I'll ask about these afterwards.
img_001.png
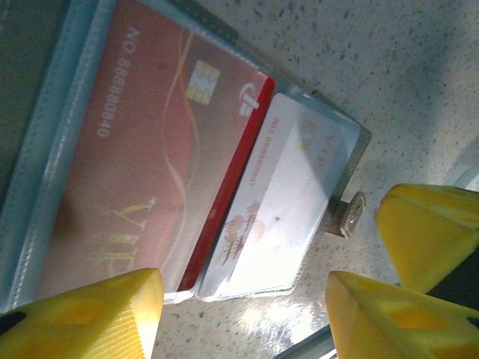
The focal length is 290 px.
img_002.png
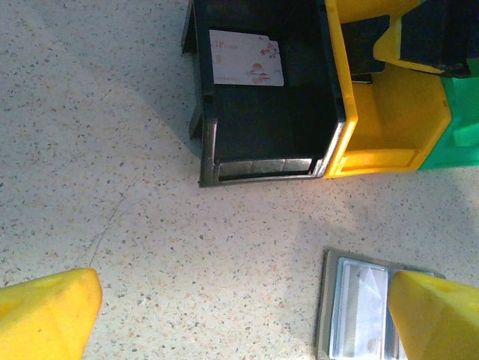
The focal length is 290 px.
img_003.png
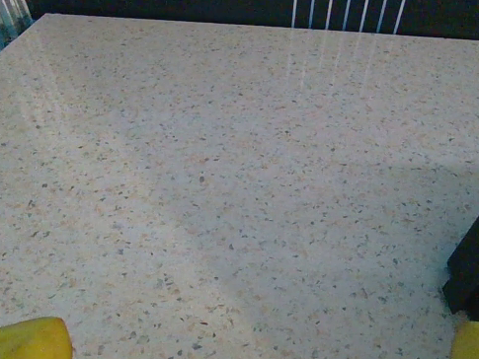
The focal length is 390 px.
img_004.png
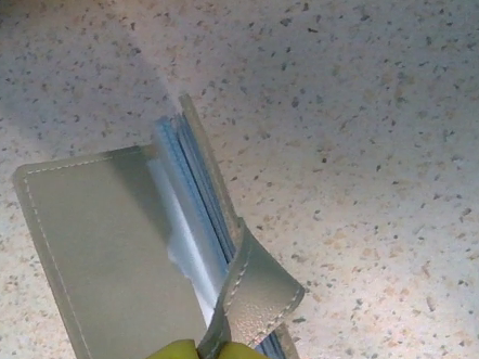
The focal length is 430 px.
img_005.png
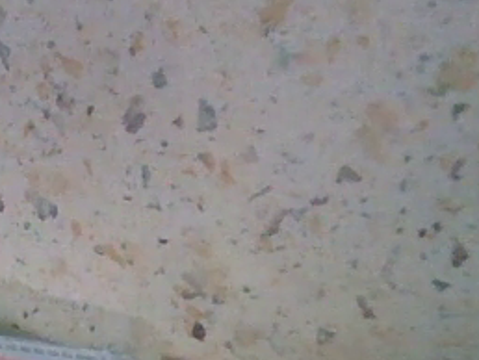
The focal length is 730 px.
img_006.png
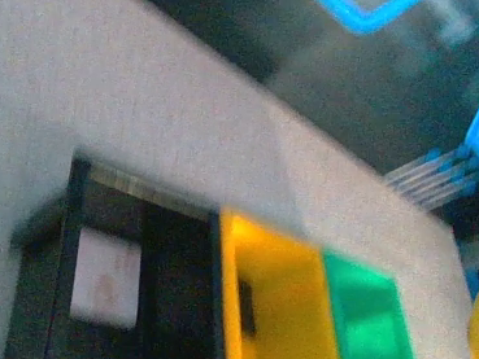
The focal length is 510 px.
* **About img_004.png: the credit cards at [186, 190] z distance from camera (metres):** 0.15
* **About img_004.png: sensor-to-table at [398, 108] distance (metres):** 0.18
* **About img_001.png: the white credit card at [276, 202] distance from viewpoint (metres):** 0.12
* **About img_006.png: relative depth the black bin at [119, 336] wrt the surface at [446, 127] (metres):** -0.37
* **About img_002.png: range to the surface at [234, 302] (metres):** 0.26
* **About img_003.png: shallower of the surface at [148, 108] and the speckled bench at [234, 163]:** speckled bench at [234, 163]
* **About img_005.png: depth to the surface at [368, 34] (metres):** 0.08
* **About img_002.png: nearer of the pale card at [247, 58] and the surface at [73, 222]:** surface at [73, 222]
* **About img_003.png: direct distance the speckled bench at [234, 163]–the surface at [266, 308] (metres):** 0.11
